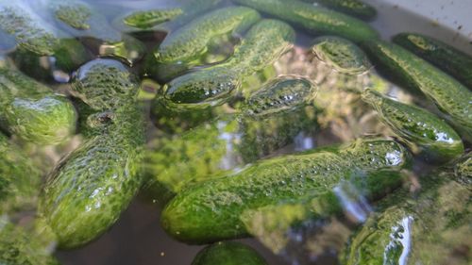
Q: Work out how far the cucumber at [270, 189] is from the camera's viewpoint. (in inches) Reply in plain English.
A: The depth is 11.8 in.
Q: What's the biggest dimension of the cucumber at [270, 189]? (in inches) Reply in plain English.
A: It's 4.3 in long.
